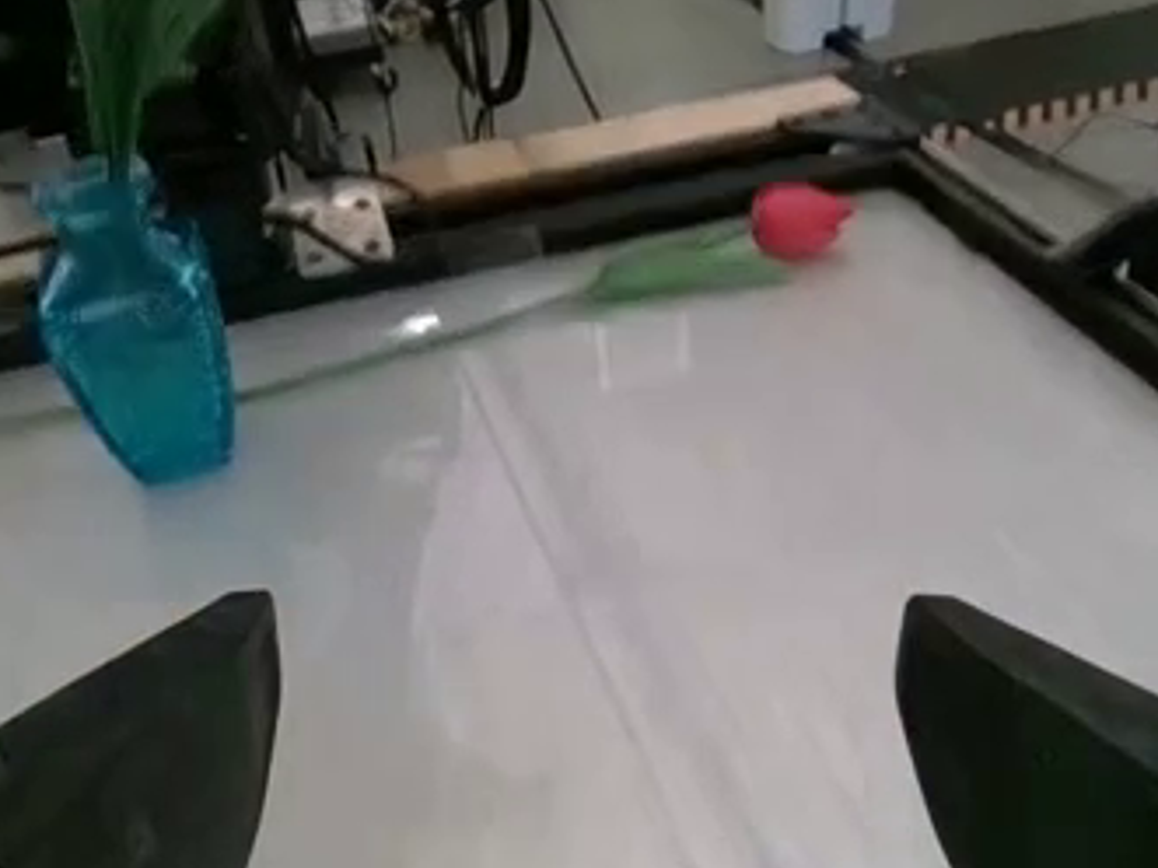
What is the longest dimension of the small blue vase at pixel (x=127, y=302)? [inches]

5.2 inches

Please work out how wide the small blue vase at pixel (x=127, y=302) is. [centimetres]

6.4 centimetres

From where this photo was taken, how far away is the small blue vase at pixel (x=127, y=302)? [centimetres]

43.6 centimetres

